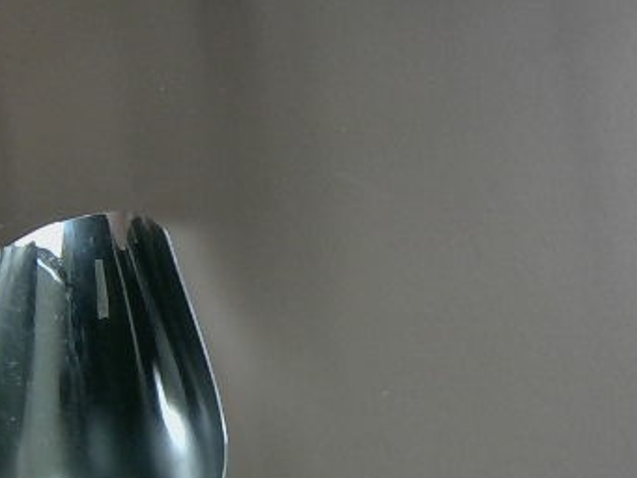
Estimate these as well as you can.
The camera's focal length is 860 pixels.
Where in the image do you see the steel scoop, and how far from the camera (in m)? [98, 411], 0.35 meters
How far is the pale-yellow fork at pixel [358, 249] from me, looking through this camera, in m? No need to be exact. Not in this picture
